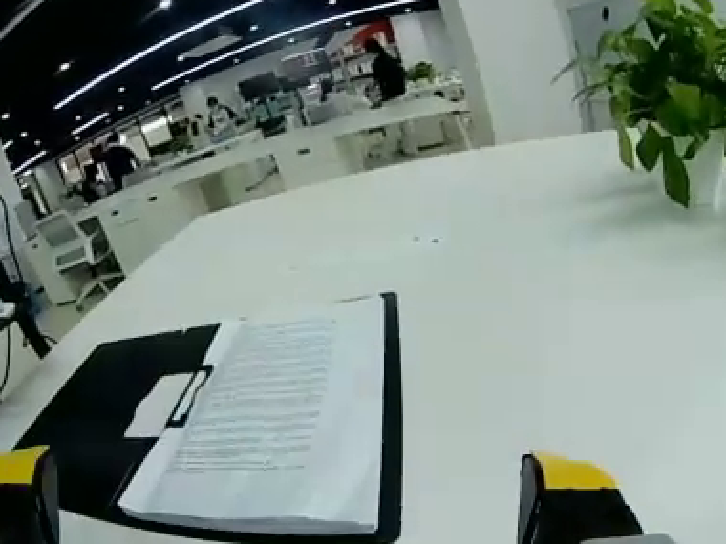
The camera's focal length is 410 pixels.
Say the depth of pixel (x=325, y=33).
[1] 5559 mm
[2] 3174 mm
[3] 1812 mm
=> [1]
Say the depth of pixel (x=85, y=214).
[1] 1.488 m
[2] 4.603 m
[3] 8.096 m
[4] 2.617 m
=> [4]
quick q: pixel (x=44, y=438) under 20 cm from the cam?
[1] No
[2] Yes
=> [1]
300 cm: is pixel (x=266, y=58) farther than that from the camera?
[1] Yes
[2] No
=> [1]
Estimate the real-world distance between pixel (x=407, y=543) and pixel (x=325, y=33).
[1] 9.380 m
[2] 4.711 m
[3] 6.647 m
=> [3]
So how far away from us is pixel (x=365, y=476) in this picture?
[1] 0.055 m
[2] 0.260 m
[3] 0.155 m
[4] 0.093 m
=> [2]
